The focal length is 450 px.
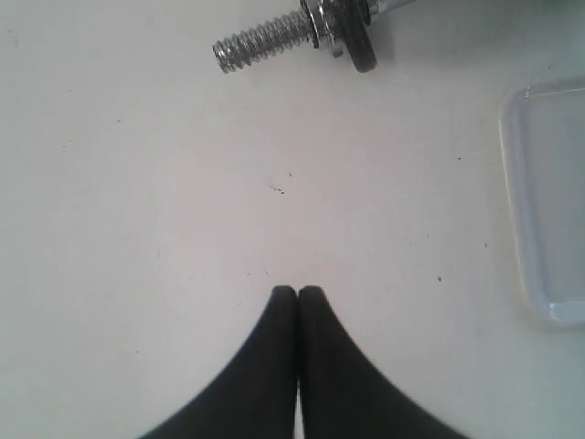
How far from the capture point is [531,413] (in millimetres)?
363

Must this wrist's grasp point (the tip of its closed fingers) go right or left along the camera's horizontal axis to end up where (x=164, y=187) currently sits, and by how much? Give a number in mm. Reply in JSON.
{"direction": "left", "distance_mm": 113}

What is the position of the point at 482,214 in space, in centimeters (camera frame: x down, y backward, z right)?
(1.3, -37.4, 15.8)

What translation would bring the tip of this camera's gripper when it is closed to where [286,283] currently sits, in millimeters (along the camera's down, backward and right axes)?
(40, -263, -5)

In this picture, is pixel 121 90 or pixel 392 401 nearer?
pixel 392 401

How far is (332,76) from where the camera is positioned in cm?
38.7

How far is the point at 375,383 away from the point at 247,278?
31.8 centimetres

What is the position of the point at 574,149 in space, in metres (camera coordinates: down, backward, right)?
(-0.040, -0.367, 0.229)

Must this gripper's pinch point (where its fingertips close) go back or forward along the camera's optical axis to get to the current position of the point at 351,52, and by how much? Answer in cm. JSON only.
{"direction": "forward", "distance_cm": 20.0}

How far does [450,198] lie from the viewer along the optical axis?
376 millimetres

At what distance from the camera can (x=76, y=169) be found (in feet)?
1.315

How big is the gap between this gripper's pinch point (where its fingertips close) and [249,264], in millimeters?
270

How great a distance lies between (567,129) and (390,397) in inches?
14.74

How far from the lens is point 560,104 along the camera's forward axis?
0.369 metres

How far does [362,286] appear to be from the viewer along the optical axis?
0.378 m

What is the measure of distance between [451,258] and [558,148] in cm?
12.4

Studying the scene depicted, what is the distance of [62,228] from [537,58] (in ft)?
1.406

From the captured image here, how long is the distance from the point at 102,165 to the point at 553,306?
0.396 metres

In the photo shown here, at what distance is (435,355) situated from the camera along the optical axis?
37.1 cm

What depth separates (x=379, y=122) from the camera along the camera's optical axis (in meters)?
0.383

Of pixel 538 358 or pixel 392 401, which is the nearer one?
pixel 392 401

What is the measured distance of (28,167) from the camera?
404 millimetres

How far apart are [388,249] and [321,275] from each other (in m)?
0.060

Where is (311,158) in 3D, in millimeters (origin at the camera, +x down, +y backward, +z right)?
(-35, -386, 18)
